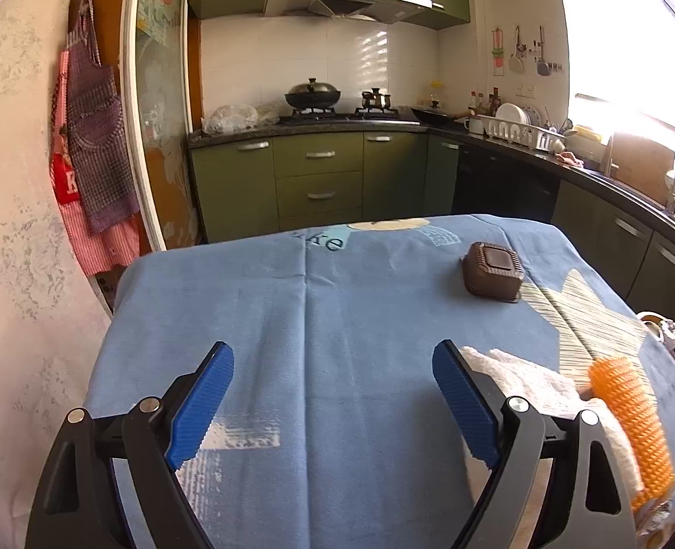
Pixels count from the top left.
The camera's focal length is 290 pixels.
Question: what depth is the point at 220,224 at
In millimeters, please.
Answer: Approximately 1373 mm.

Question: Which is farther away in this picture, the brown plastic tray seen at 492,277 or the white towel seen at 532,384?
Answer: The brown plastic tray.

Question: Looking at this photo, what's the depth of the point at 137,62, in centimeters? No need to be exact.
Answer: Approximately 51 cm.

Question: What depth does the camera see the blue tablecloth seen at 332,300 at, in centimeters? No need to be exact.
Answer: Approximately 26 cm.

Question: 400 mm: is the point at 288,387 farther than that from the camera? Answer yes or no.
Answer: No.

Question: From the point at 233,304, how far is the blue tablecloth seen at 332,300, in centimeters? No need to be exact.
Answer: Approximately 9 cm.

